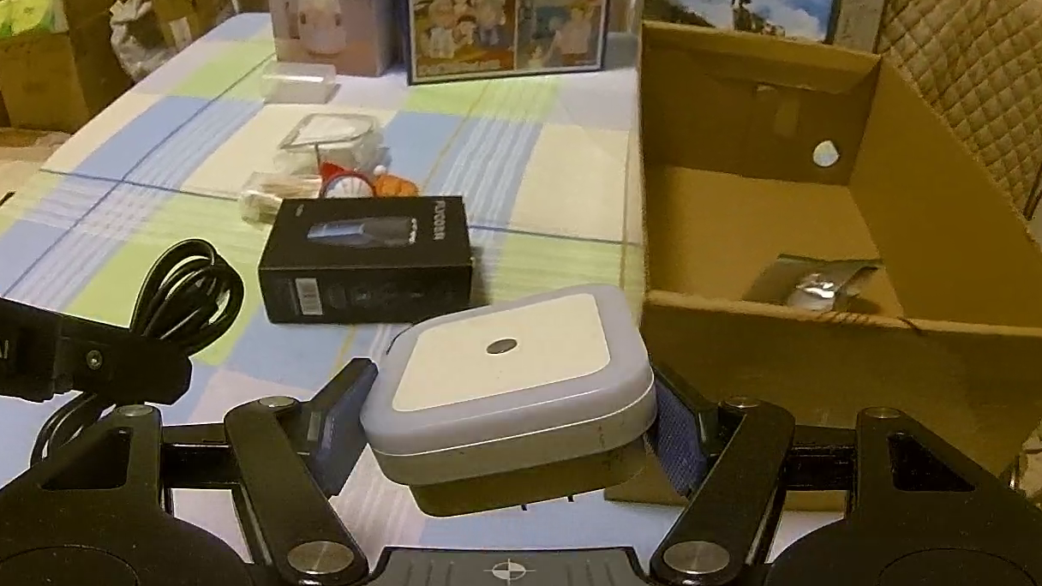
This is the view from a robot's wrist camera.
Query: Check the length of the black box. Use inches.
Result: 4.9
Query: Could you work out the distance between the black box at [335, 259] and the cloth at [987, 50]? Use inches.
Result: 33.2
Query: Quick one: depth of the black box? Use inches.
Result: 14.3
